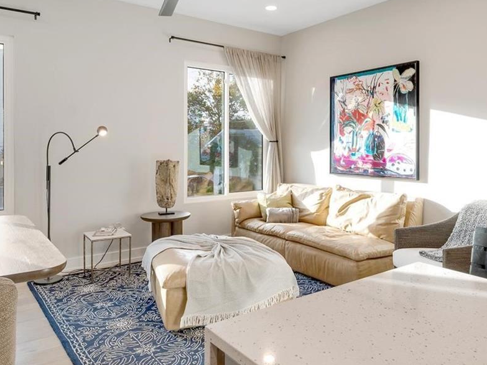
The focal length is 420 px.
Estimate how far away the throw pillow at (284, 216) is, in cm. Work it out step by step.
Edges: (265, 215), (298, 215)
Real size ≈ 38.2 cm
Size in the image = 298 − 265 = 33 px
Distance = focal length × real size / size in the image = 420 × 38.2 / 33 = 486.2 cm
